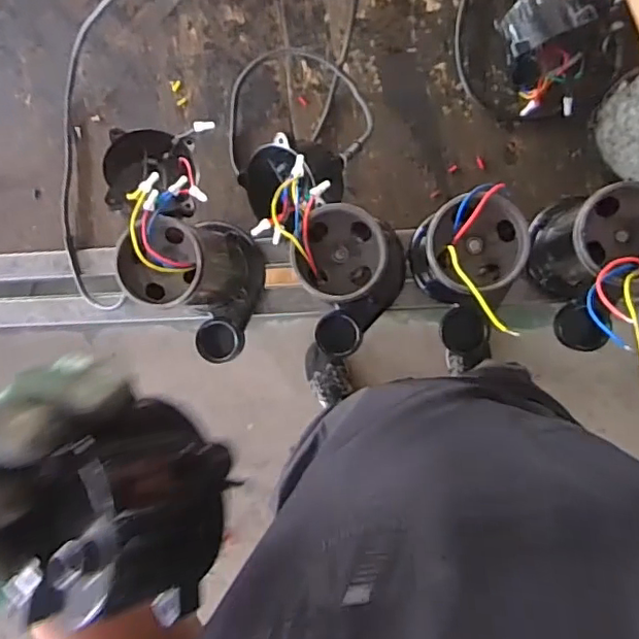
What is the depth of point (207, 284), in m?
0.60
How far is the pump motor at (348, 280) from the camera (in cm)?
62.9
